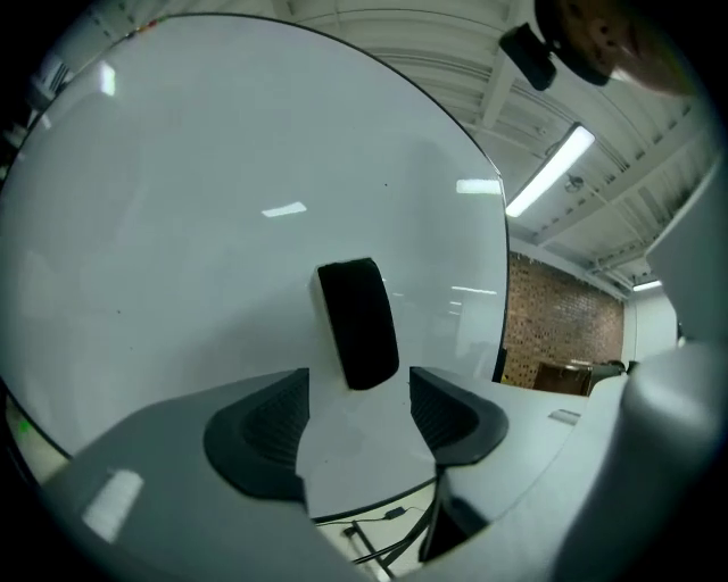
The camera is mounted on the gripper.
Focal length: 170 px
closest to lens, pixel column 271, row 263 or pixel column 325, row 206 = Pixel column 271, row 263.
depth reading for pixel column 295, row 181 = 0.15 metres.
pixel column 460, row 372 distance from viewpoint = 0.26 metres.
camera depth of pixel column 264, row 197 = 0.13 metres.
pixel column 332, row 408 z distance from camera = 0.15 metres.
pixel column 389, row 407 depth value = 0.19 metres.
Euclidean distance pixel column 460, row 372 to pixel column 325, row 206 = 0.33 metres.
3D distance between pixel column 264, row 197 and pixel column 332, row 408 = 0.22 metres.
